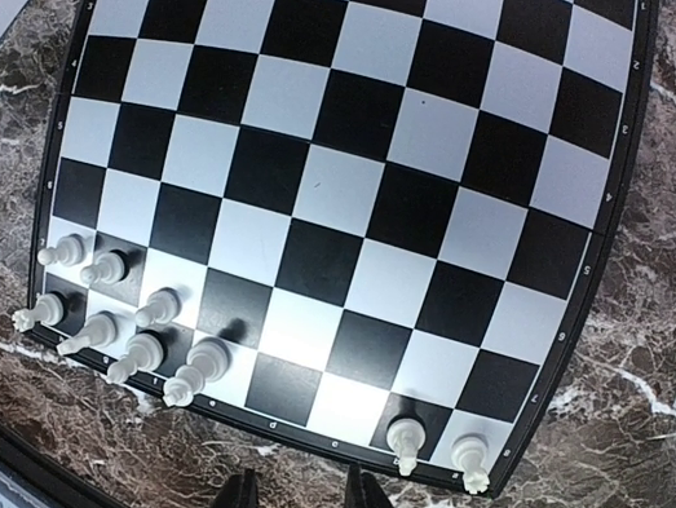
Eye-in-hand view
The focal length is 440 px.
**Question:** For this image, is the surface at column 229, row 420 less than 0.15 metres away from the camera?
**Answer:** no

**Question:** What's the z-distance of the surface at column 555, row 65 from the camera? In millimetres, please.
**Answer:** 163 millimetres

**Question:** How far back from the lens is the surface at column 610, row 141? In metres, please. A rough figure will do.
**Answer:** 0.17 metres

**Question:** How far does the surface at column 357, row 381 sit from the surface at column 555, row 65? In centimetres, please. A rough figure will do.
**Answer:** 16 centimetres

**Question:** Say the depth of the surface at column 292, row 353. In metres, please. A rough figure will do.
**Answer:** 0.19 metres

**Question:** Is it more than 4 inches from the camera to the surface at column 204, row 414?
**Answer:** yes

